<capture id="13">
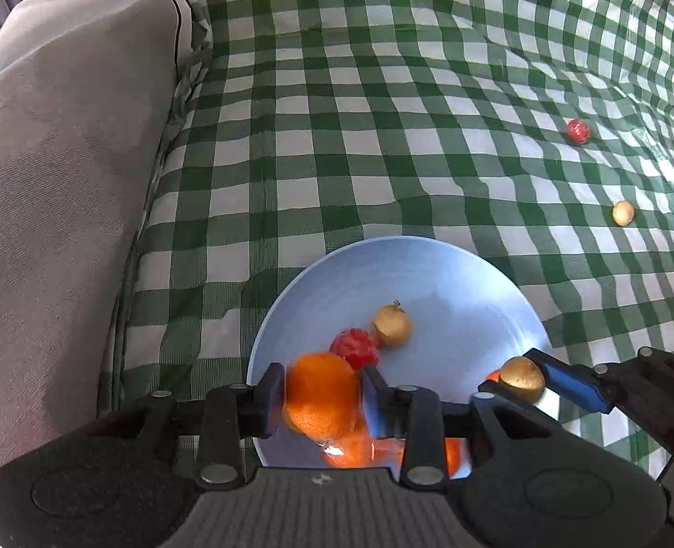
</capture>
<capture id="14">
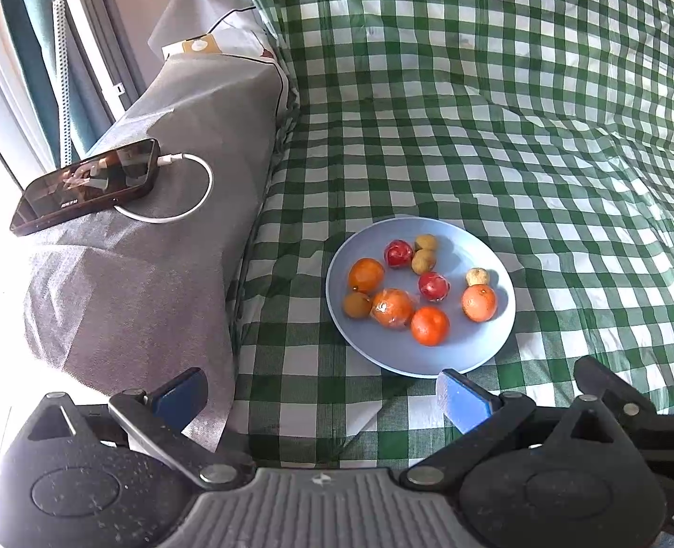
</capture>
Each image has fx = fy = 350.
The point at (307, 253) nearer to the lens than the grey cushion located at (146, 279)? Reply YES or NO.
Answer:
NO
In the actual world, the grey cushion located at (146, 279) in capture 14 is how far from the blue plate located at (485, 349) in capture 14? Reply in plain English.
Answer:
30.3 cm
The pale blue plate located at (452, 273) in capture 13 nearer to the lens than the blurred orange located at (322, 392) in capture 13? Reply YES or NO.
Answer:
NO
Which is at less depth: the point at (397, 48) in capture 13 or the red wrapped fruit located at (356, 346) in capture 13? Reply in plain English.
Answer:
The red wrapped fruit located at (356, 346) in capture 13.
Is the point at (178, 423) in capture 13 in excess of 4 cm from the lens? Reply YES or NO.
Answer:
YES
